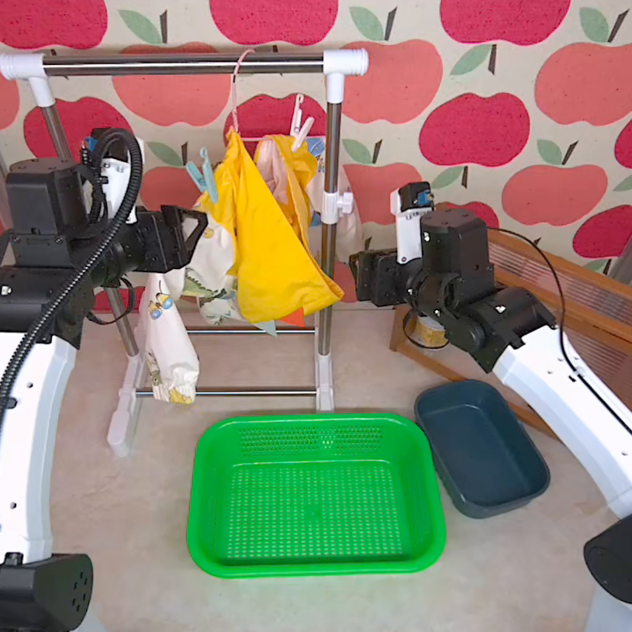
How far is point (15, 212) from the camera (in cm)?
48.3
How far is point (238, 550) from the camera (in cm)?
89.9
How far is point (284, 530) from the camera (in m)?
0.920
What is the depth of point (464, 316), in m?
0.577
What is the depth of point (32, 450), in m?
0.446
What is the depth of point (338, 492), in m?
0.961
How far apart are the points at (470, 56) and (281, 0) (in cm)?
30.5
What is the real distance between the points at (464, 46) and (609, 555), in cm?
76.0
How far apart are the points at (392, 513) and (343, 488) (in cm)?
9.1
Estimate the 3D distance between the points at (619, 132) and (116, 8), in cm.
83.3
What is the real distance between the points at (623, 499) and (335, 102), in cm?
55.3
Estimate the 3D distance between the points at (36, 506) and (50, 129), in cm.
52.3
